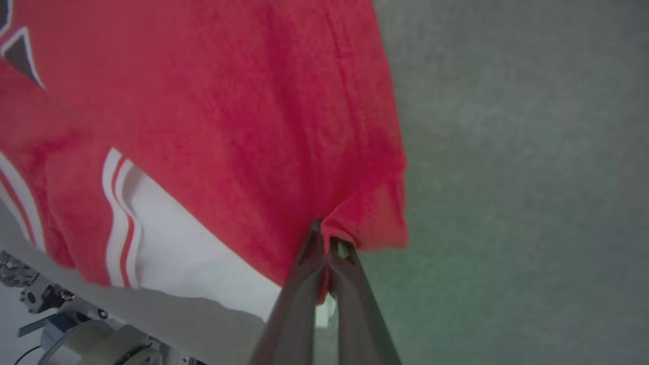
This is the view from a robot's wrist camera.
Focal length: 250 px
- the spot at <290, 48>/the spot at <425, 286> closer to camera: The spot at <290, 48>
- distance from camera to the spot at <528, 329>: 113 mm
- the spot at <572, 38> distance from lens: 94 mm
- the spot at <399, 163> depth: 106 mm
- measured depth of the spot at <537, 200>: 104 mm
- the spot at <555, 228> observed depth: 104 mm
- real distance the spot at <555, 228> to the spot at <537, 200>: 15 mm
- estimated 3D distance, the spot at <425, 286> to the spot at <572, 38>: 120 mm
